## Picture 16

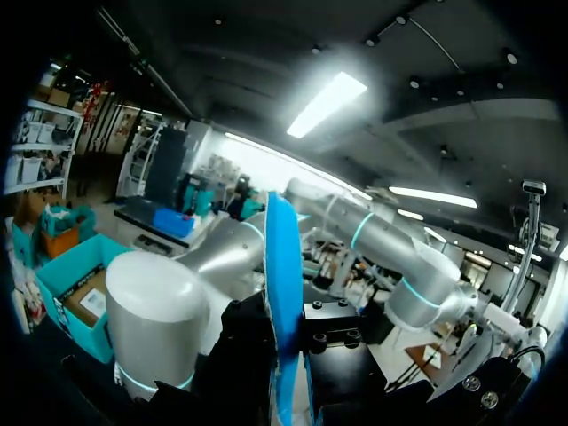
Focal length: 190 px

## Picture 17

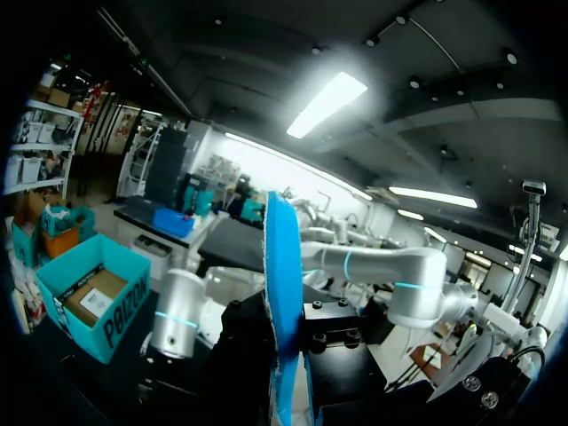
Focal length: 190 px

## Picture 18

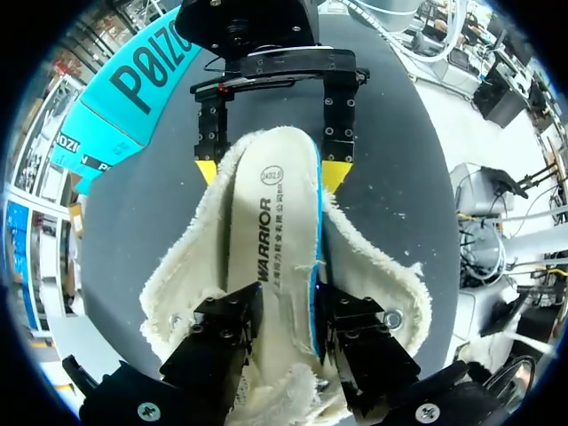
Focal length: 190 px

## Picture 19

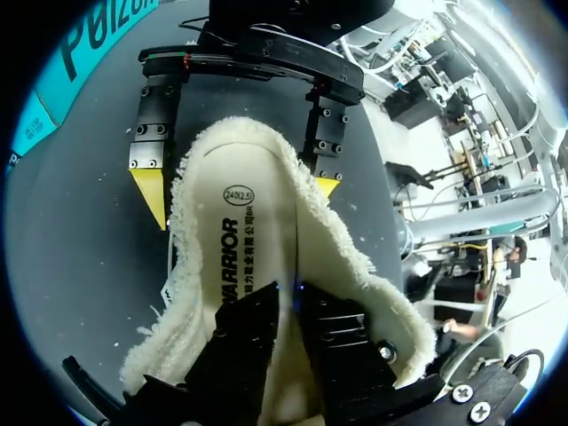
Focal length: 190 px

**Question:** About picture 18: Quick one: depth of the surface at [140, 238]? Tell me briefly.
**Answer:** Its depth is about 0.17 m.

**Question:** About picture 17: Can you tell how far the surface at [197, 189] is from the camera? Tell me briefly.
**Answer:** I'd estimate 1.82 m.

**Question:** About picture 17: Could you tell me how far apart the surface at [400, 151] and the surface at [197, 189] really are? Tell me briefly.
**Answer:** The distance is about 3.46 m.

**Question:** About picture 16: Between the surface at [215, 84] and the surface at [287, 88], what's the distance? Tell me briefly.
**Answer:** 1.73 m

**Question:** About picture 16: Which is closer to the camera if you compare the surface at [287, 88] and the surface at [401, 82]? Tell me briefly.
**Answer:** The surface at [401, 82], I think.

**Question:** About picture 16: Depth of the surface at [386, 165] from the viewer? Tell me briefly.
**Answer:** About 3.84 m.

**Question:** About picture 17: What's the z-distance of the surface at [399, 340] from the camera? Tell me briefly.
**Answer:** 2.02 m or so.

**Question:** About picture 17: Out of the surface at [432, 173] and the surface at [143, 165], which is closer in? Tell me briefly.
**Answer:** It looks like the surface at [432, 173] is nearer.

